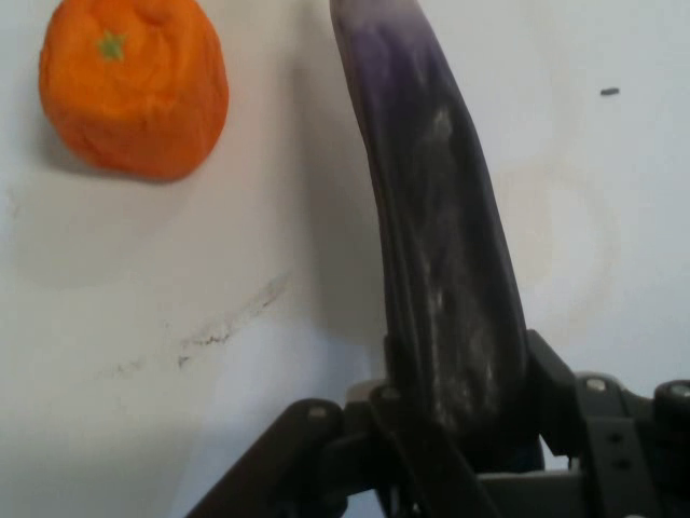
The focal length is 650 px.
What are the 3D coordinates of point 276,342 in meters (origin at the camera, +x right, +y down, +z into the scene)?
(-0.025, 0.031, 0.237)

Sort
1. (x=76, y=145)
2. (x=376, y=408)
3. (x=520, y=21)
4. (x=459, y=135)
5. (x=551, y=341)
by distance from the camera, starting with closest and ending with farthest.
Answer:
1. (x=376, y=408)
2. (x=459, y=135)
3. (x=76, y=145)
4. (x=551, y=341)
5. (x=520, y=21)

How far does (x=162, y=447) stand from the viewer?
0.227 meters

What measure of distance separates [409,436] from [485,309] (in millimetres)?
61

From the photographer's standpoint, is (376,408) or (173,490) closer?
(376,408)

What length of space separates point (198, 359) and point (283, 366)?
30 millimetres

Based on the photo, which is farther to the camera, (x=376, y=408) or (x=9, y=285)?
(x=9, y=285)

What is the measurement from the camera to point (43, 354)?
0.228 m

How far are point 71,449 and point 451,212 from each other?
15.2 centimetres

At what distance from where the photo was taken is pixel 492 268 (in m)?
0.171

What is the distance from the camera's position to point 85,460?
22.4 centimetres

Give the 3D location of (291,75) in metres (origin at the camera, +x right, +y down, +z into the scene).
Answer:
(-0.021, -0.072, 0.257)

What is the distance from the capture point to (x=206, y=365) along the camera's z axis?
9.19 inches

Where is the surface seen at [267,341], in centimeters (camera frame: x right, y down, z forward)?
(-2.8, 3.0, 23.7)

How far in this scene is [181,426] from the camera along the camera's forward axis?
229 mm

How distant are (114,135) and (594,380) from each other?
0.514 feet

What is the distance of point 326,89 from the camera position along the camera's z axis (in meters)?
0.257

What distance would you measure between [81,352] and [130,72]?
9.8 cm

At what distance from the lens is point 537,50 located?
0.885 ft

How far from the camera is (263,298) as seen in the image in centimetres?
24.0

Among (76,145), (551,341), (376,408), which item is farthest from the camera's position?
(551,341)

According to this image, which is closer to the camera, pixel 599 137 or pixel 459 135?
pixel 459 135

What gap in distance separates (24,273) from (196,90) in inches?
3.60
